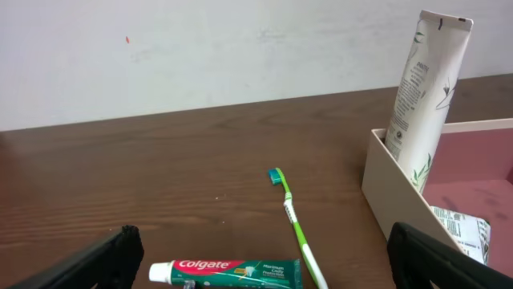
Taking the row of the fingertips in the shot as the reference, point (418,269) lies below it.
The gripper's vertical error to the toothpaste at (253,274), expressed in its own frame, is 0.143 m down.
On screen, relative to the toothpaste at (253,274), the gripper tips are higher.
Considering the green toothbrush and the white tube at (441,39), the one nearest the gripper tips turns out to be the white tube.
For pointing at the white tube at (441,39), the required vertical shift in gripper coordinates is up.
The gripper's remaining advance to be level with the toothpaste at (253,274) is 0.094 m.
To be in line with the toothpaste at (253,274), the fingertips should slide 0.004 m left.
